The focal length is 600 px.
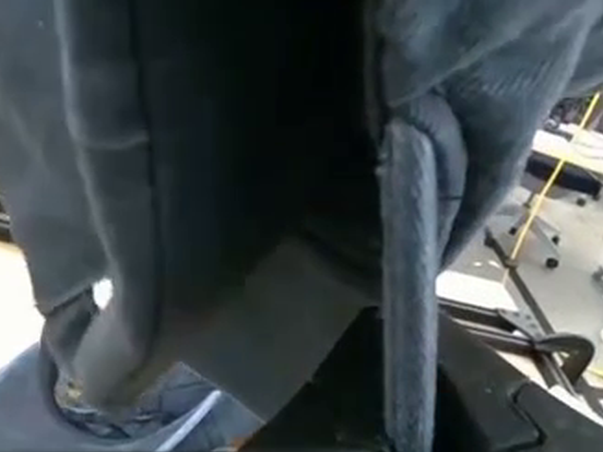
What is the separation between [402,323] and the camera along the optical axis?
69 millimetres

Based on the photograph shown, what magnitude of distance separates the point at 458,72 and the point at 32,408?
1.563 feet

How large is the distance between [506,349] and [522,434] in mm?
810

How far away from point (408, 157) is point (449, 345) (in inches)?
1.18

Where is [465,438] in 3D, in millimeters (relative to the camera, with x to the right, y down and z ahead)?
(19, 24, 66)

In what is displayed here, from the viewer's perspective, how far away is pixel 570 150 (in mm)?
2398

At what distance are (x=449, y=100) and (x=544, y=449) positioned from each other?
4.2 cm

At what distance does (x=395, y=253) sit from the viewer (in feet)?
0.23

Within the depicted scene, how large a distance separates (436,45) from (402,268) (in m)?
0.03

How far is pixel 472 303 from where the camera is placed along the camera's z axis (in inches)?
33.87

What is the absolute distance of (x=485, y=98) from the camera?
0.08 meters

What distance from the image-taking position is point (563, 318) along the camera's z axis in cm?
282.7

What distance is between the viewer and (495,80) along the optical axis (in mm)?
76

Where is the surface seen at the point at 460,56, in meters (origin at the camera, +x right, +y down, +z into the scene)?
(0.020, -0.021, 0.073)

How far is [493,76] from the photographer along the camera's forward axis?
76mm

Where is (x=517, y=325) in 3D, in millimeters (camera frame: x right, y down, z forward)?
(311, 143, 839)

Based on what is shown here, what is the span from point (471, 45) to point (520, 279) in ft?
10.52

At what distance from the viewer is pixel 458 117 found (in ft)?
0.25
